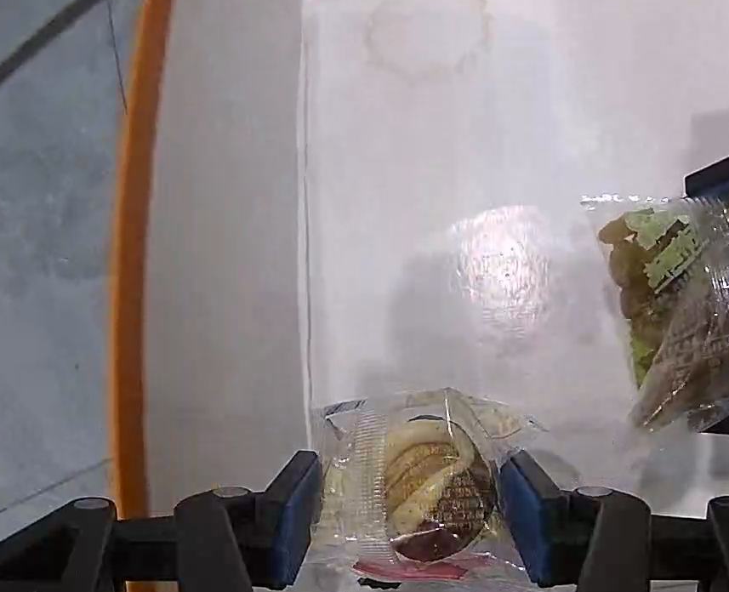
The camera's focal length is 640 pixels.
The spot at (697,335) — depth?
0.128 meters.

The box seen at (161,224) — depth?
0.151 meters.

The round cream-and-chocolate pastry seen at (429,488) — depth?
0.135 meters.

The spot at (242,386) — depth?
0.184 meters.

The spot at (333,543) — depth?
0.136 meters.

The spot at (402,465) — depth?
0.139 meters.

